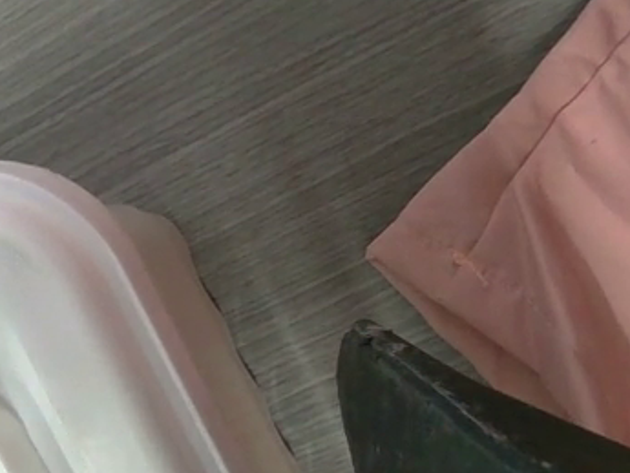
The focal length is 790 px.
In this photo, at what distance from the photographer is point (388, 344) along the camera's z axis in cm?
13.3

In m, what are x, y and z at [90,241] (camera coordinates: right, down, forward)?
(-0.039, 0.001, 0.134)

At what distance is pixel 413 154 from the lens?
27.3 cm

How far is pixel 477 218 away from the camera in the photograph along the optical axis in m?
0.26

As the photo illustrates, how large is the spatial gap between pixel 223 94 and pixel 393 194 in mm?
66

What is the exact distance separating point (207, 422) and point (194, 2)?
171mm

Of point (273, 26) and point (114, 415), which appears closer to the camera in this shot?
point (114, 415)

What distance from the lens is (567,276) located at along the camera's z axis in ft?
0.85

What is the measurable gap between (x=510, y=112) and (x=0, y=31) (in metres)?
0.17

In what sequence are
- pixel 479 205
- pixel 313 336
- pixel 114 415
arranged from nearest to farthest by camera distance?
pixel 114 415
pixel 479 205
pixel 313 336

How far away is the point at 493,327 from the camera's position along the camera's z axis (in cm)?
26.3

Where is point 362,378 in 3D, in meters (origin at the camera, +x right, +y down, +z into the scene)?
(0.007, 0.024, 0.138)

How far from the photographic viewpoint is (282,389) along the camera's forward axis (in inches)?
11.37

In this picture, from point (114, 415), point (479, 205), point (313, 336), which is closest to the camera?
point (114, 415)

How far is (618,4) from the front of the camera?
0.26m

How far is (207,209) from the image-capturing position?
0.28m

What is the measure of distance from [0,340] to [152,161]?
149 mm

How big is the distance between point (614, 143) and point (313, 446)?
0.14 meters

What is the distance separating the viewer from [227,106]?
27.1cm

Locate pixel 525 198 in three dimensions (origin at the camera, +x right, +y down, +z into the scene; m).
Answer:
(0.061, -0.011, 0.255)

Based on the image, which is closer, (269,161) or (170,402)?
(170,402)

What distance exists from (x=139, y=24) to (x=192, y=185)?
0.06 meters

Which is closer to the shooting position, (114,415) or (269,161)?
(114,415)
